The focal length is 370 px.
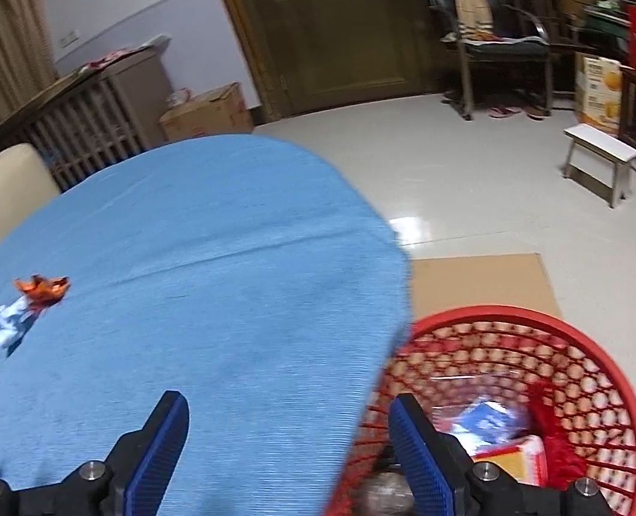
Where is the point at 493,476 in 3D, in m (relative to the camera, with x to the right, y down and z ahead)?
(0.043, 0.049, 0.068)

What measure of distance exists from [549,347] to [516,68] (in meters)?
2.598

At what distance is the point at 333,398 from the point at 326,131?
2177mm

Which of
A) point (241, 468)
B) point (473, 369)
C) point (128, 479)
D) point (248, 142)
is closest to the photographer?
point (128, 479)

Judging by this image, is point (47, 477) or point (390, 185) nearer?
point (47, 477)

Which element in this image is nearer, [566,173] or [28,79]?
[566,173]

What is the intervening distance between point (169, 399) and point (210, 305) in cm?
17.8

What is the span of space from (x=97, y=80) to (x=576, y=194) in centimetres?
241.1

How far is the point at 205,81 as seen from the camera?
2345mm

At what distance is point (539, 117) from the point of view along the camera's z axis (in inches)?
72.47

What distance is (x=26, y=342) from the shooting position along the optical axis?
30.5 cm

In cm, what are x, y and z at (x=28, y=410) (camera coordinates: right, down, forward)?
(-25.3, 12.8, 23.0)

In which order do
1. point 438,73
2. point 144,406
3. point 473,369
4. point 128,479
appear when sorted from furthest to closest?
1. point 438,73
2. point 473,369
3. point 144,406
4. point 128,479

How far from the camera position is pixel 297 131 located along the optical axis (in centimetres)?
231.0

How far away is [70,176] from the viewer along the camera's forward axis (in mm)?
2041

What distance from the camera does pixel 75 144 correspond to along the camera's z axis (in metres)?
1.891

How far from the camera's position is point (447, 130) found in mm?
1881

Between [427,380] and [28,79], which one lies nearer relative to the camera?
[427,380]

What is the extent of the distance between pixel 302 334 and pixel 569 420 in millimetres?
235

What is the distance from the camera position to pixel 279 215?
0.352 meters

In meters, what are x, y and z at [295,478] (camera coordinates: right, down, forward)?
(-0.009, 0.109, 0.160)

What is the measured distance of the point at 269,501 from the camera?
0.152 m

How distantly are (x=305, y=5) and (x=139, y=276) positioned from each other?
2.415 meters
